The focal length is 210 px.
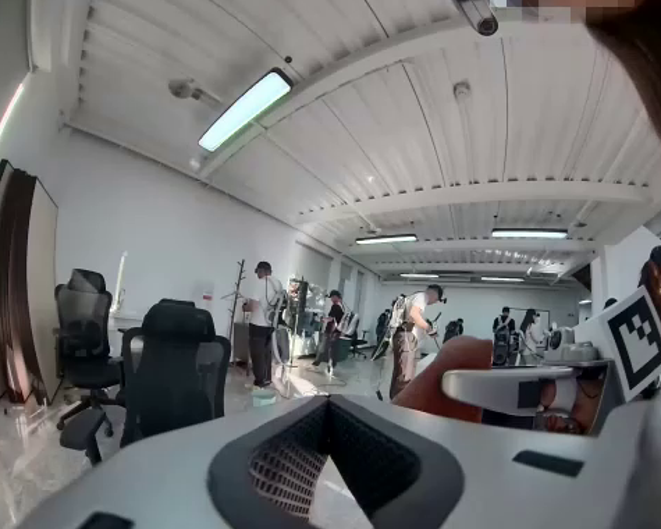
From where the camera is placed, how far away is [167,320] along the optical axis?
0.84m

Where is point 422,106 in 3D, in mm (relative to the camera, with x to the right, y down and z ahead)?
(812, -1432, 1613)

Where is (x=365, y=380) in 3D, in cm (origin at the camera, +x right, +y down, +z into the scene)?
(64.0, 207.4, 339.4)

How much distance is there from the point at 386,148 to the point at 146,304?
3412 mm

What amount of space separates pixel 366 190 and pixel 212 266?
2557 millimetres

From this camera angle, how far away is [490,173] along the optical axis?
2.15 m

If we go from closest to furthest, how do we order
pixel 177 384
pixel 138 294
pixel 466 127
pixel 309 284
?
pixel 177 384 → pixel 466 127 → pixel 138 294 → pixel 309 284

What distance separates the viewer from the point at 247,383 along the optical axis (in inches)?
96.86

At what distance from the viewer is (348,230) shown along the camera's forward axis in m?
4.63

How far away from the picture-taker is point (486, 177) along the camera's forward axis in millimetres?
2243

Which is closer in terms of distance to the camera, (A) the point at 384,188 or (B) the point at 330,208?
(A) the point at 384,188

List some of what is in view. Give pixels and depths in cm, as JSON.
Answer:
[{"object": "chair", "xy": [174, 375], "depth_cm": 74.3}]

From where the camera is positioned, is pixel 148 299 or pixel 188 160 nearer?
pixel 148 299

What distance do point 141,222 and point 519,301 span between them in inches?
290.35

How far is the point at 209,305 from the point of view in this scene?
9.077 feet

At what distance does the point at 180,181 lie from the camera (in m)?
2.57

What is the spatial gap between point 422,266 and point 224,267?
4399 mm

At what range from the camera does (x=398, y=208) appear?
310.8cm
